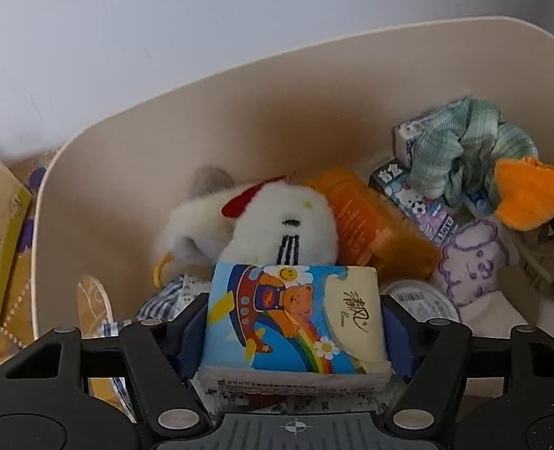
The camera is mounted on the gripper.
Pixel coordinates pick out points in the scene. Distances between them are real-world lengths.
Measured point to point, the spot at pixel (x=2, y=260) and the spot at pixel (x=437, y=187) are 317 millimetres apart.
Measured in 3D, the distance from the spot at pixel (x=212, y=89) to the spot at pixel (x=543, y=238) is 180 millimetres.
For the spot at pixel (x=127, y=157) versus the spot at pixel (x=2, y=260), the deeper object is the spot at pixel (x=2, y=260).
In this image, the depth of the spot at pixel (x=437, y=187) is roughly 221 millimetres.
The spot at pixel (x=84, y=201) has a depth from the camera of 187 millimetres.
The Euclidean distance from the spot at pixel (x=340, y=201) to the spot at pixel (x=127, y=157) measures 113 millimetres.
